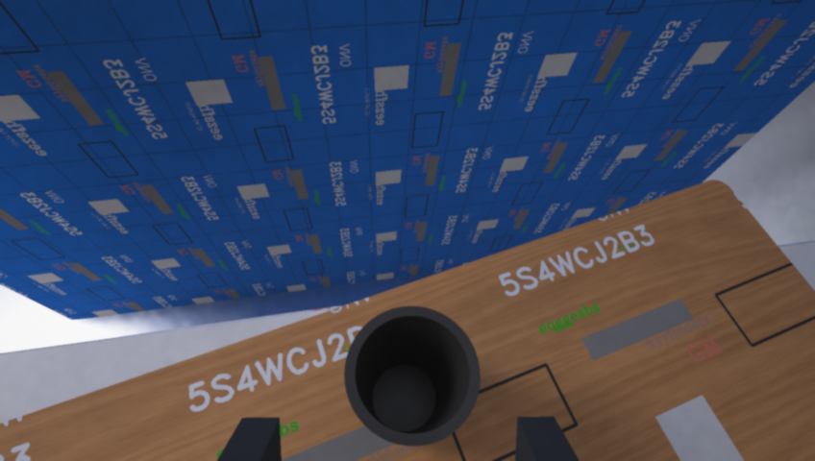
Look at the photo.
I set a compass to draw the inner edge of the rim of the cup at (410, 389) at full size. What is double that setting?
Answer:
0.042 metres
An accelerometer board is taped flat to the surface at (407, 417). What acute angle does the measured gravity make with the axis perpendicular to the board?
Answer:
0 degrees
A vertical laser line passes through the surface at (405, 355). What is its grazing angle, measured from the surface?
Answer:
5 degrees
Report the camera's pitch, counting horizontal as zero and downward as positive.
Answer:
62 degrees
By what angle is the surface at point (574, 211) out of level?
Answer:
90 degrees
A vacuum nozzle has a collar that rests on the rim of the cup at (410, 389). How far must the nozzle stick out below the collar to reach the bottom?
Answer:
0.065 metres
